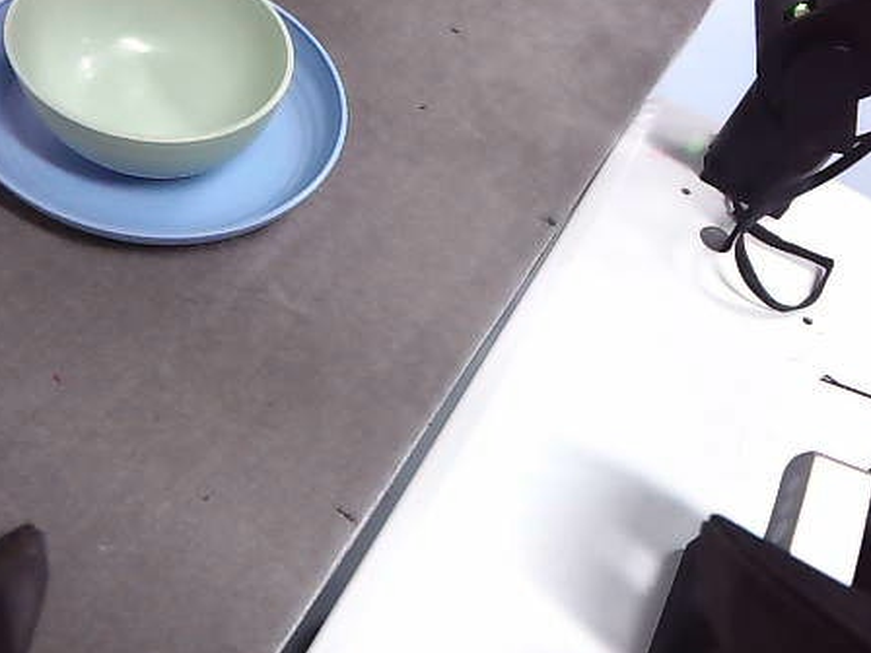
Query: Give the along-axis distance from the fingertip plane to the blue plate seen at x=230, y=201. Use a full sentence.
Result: The approach-axis offset between the TCP and the blue plate seen at x=230, y=201 is 348 mm.
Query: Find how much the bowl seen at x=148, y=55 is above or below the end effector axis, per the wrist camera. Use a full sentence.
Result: The up/down move of the end effector in its own frame that lines it up with the bowl seen at x=148, y=55 is 44 mm up.
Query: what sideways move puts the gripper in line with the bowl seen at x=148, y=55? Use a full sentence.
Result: Relative to the jaws, the side-to-side position of the bowl seen at x=148, y=55 is 126 mm left.
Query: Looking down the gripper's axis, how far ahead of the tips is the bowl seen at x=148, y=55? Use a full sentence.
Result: To be level with the bowl seen at x=148, y=55, the gripper must still advance 405 mm.
